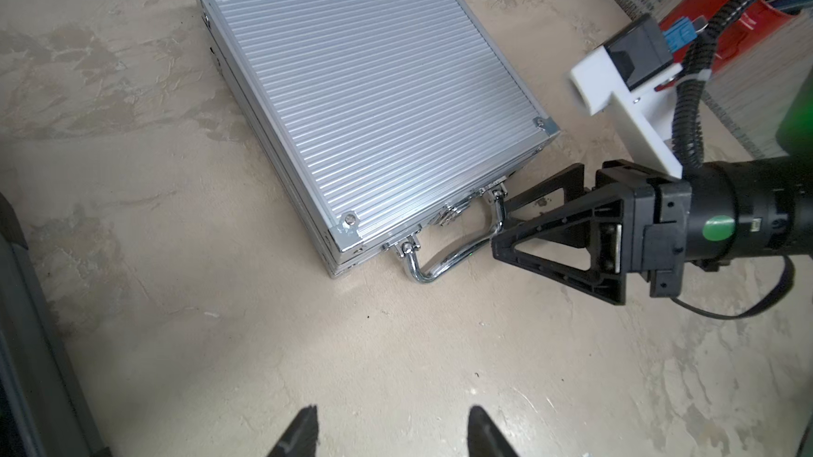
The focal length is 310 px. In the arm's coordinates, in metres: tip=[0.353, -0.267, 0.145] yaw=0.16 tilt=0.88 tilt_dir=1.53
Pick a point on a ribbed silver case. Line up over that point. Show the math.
Ribbed silver case: at (390, 109)
Going straight down, the gripper lands at: (352, 397)
Error right in the image ≈ 0.011 m
Error up in the image ≈ 0.173 m
Image right, in the arm's axes = (cos(yaw), sin(yaw)) = (cos(0.16), sin(0.16)) = (0.987, 0.159)
Image up, in the arm's axes = (-sin(yaw), cos(yaw)) = (-0.159, 0.987)
Move = error right · image right + error up · image up = 0.011 · (0.987, 0.159) + 0.173 · (-0.159, 0.987) = (-0.017, 0.172) m
Goal = tip + move = (0.353, -0.267) + (-0.017, 0.172) = (0.336, -0.095) m
Distance to move = √((-0.017)² + 0.172²) = 0.173 m
Already lined up (within 0.02 m)? 0.173 ≥ 0.02, so no
